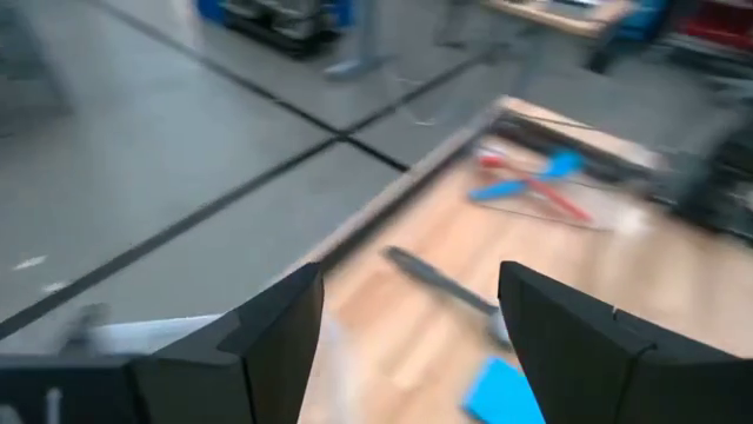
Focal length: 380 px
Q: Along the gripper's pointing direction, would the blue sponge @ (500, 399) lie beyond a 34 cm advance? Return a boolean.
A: false
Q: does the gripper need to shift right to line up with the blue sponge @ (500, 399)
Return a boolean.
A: true
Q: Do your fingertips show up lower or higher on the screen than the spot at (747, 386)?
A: higher
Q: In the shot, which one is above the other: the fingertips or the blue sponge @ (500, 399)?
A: the fingertips
